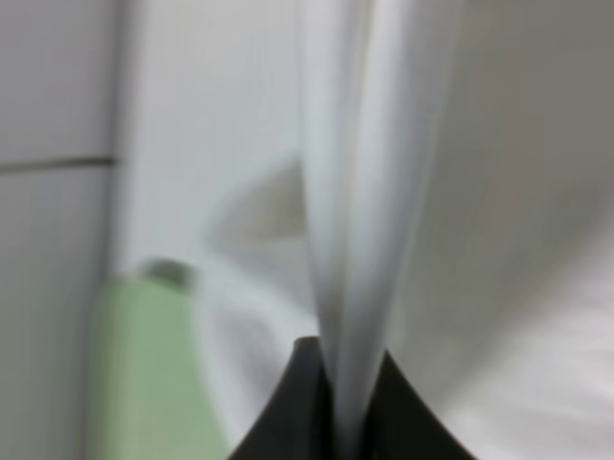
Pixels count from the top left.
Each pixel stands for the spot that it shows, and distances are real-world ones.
distance from the point at (x=567, y=34) to the point at (x=577, y=27) is roughly 4 millimetres
Looking at the point at (x=60, y=277) and the point at (x=577, y=27), what sits nearer the lens is the point at (x=577, y=27).
Measured from the camera, the point at (x=561, y=414) is 222 millimetres away.
From where the picture was taken, the point at (x=567, y=34) is about 207 millimetres away.
The picture puts the point at (x=585, y=16) at a depth of 203 millimetres.
The picture puts the point at (x=599, y=198) at a depth of 205 millimetres.
The range from the camera to the point at (x=536, y=14) is 214 millimetres.
